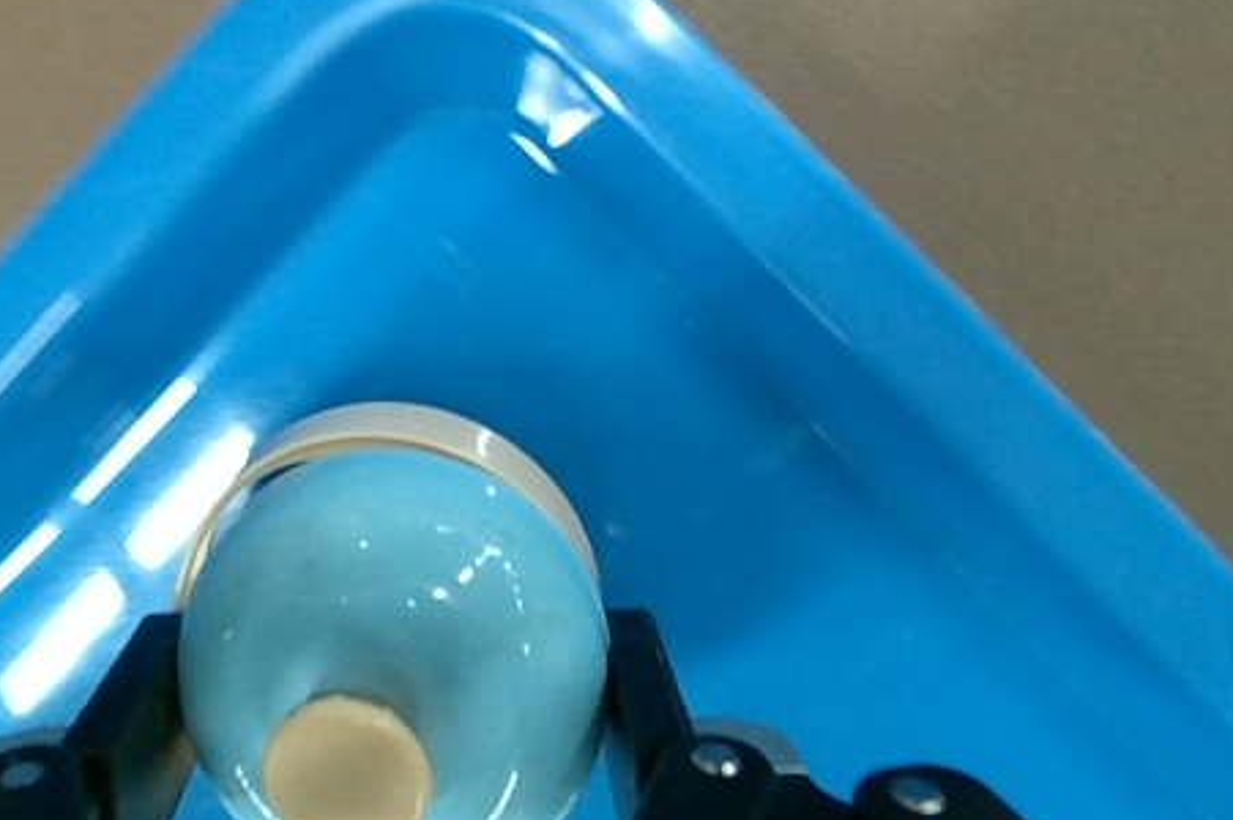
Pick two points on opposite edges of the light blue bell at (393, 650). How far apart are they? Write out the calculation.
Real size ≈ 5.5 cm
Opposite edges: (181, 650), (608, 650)
Size in the image = 608 - 181 = 427 px
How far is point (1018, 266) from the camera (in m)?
0.160
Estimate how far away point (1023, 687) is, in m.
0.161
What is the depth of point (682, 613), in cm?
16.8
